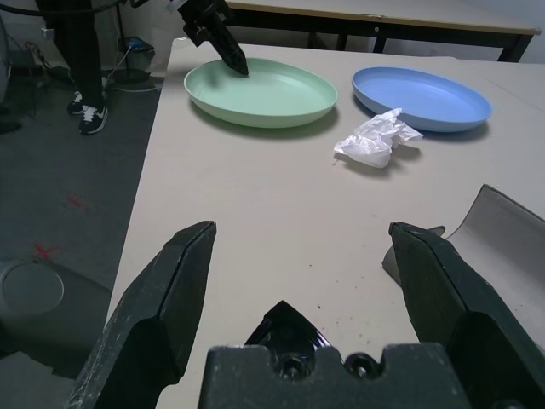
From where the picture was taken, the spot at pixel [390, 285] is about 22.7 cm away.
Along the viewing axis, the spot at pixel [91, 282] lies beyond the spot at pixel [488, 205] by 13.6 cm.
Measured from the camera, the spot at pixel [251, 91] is 44.8 cm away.
